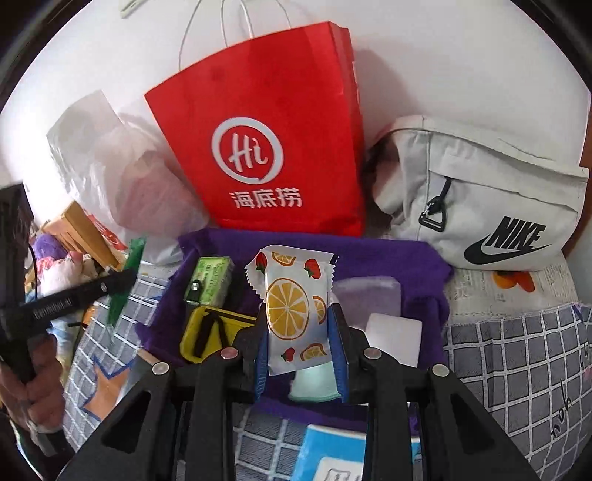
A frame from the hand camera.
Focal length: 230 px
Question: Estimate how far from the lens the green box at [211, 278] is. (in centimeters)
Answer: ~28.9 cm

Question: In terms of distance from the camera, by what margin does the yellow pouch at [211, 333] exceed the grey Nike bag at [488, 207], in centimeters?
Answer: ~5.9 cm

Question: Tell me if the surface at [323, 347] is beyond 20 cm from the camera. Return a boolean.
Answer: false

